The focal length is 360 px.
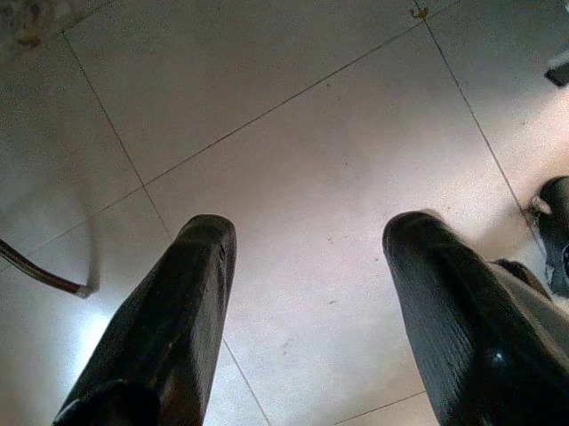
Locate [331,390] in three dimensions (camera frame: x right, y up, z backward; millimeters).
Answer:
(79, -319, -651)

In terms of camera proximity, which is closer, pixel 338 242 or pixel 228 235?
pixel 228 235

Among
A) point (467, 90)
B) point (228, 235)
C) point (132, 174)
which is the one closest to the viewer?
point (228, 235)

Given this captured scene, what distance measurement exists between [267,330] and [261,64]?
468mm

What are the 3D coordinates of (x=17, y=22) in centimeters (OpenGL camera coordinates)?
(-51.4, 36.4, -69.0)

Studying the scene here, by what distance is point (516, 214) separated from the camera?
0.57 meters

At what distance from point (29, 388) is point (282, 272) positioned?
63.3 cm

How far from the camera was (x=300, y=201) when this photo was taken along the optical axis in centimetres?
62.2

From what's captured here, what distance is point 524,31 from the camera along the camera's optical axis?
54.4 centimetres

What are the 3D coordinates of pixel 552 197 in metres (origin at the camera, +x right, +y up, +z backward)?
(0.410, 0.025, -0.557)

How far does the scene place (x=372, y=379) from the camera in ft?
2.08

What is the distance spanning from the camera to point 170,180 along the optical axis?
656mm

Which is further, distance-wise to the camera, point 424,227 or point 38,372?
point 38,372

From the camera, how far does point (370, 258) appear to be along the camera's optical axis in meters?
0.61

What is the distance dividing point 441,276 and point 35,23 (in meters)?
0.88

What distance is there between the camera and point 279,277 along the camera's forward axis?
644 mm

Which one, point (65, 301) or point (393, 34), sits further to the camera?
point (65, 301)

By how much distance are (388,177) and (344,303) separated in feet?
0.75

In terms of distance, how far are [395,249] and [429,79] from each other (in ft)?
1.83

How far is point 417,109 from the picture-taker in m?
0.58

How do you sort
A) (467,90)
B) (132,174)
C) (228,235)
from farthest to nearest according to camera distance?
(132,174)
(467,90)
(228,235)

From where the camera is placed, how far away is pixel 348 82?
590 mm

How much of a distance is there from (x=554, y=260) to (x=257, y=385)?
1.799 ft
